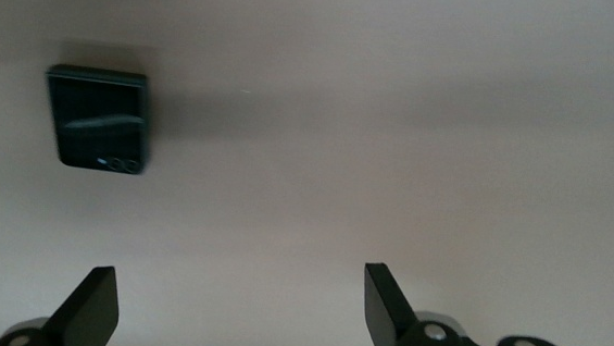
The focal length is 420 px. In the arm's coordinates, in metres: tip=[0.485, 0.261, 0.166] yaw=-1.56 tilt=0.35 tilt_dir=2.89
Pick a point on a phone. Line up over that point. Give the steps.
Phone: at (100, 120)
Where the gripper would land: (272, 99)
Gap right in the image ≈ -0.128 m
Gap up in the image ≈ -0.011 m
Image right, in the arm's axes = (cos(yaw), sin(yaw)) = (cos(-1.56), sin(-1.56)) = (0.011, -1.000)
Image up, in the arm's axes = (-sin(yaw), cos(yaw)) = (1.000, 0.011)
Move = gap right * image right + gap up * image up = -0.128 * (0.011, -1.000) + (-0.011) * (1.000, 0.011) = (-0.012, 0.128) m
New position = tip + move = (0.485, 0.261) + (-0.012, 0.128) = (0.473, 0.389) m
Length of the move = sqrt((-0.012)^2 + 0.128^2) = 0.129 m
Lined up to begin with (within 0.02 m)? 0.129 >= 0.02, so no
